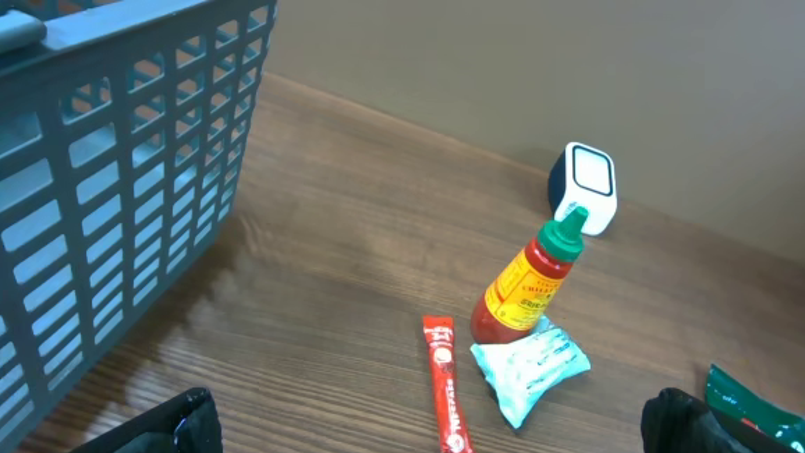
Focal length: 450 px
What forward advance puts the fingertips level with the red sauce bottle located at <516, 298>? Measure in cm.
Around 29.9 cm forward.

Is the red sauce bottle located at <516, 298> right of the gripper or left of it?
That's right.

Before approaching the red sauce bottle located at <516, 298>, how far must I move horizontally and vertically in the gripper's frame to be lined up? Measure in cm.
You'd move 7.5 cm right and 15.9 cm down.

